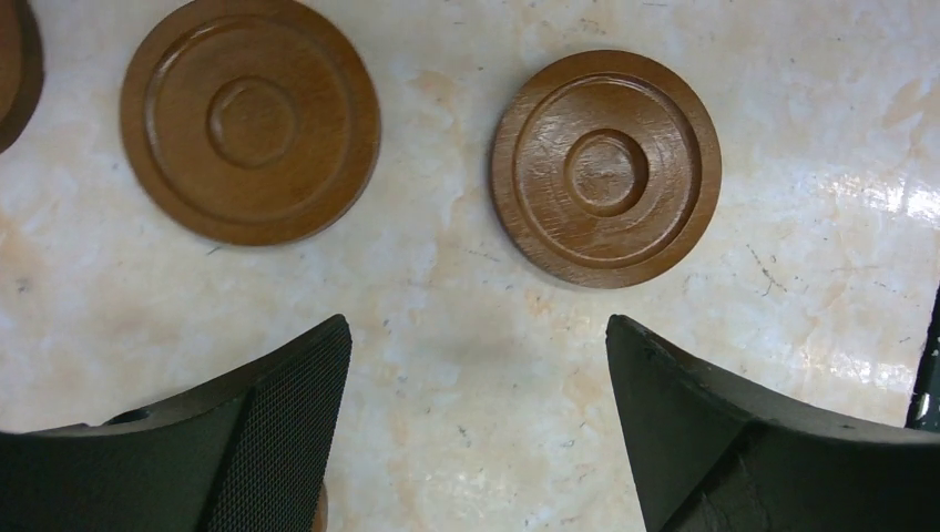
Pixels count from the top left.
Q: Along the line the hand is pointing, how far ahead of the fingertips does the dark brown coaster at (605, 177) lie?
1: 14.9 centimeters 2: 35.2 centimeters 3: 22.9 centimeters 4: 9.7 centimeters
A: 4
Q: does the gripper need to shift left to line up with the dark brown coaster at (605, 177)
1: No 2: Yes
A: 1
